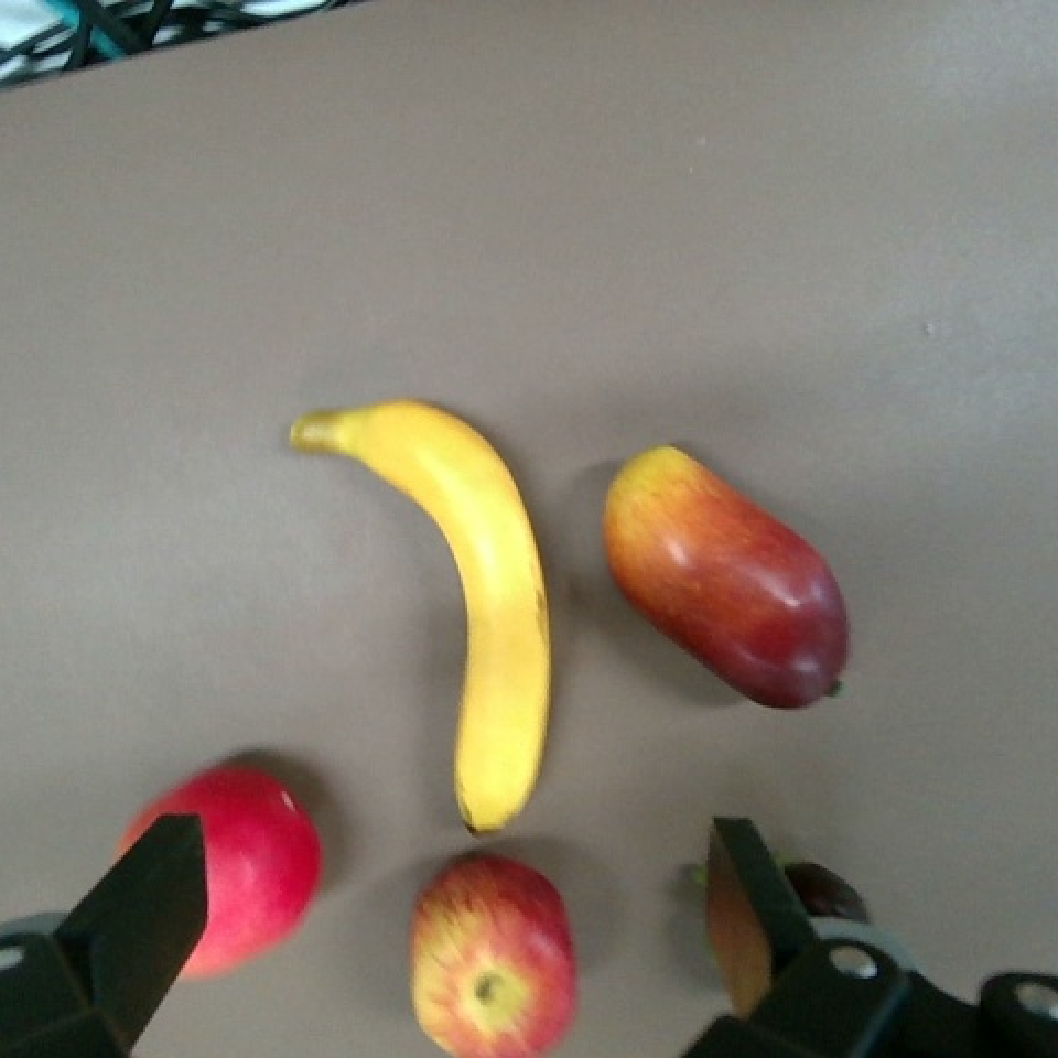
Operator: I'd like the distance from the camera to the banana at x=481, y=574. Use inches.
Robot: About 13.2 inches from the camera.
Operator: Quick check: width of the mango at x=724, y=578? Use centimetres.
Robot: About 6.2 centimetres, judging by the image.
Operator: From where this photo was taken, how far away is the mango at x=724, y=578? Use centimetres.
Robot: It's 32.2 centimetres away.
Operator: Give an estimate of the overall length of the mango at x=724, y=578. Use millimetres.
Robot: Roughly 117 millimetres.
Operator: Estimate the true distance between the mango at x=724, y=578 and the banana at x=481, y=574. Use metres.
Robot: About 0.093 metres, straight-line.
